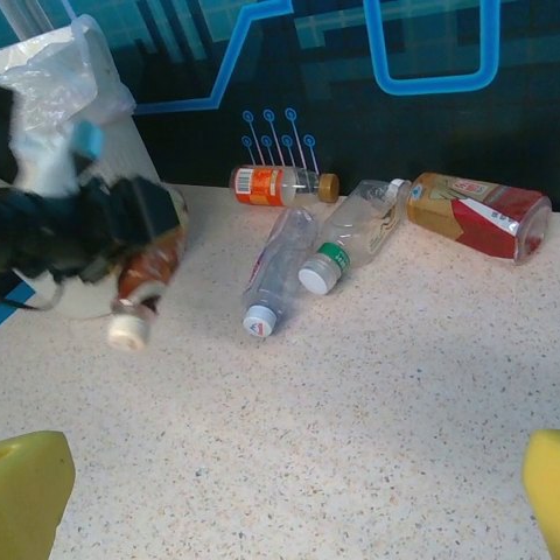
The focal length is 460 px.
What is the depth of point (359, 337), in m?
0.467
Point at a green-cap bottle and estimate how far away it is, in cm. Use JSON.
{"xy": [351, 239], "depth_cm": 51.7}
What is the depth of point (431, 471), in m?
0.352
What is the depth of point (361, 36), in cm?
49.9
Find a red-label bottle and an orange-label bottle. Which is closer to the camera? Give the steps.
Red-label bottle: pixel (480, 215), depth ≈ 45.9 cm
Orange-label bottle: pixel (281, 183), depth ≈ 64.5 cm
Depths: 45.9 < 64.5
Closer: red-label bottle
